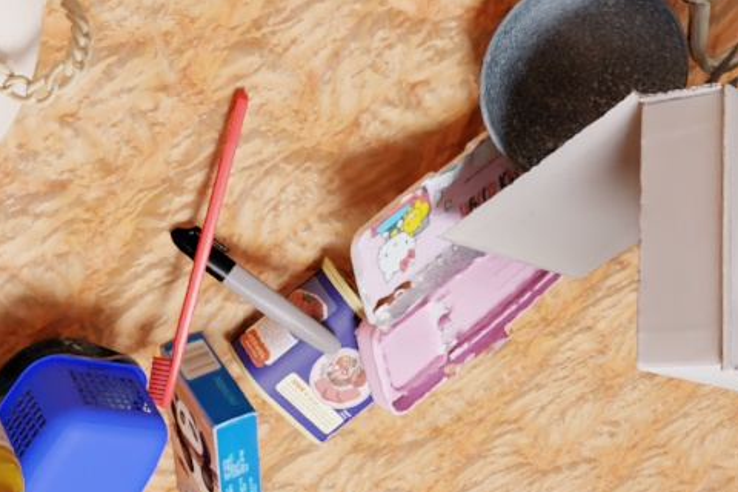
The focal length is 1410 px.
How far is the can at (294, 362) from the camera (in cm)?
98.1
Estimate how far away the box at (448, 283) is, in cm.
95.1
